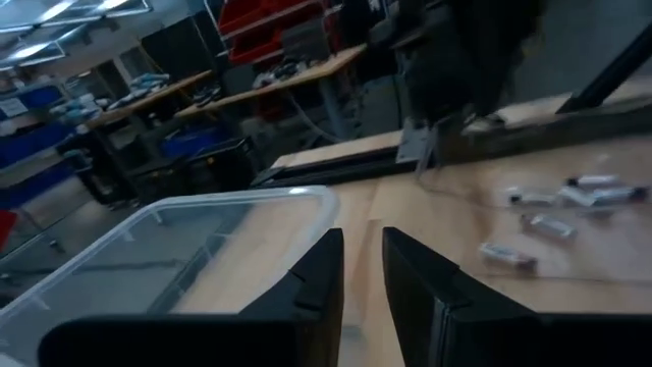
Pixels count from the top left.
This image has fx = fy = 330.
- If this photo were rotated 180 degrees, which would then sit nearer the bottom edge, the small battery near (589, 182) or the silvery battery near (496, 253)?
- the small battery
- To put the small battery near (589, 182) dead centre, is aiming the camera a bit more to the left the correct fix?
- no
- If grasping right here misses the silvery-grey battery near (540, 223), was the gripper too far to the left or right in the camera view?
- left
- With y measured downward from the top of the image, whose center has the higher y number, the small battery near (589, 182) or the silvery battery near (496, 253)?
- the silvery battery
